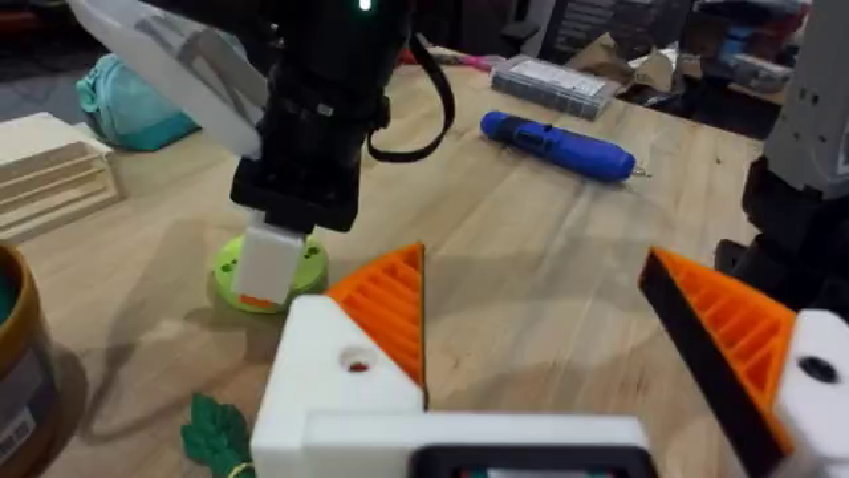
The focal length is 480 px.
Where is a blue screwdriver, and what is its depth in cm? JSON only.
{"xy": [576, 152], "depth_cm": 60.3}
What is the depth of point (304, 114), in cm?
23.8
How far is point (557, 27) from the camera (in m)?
1.726
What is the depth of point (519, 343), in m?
0.382
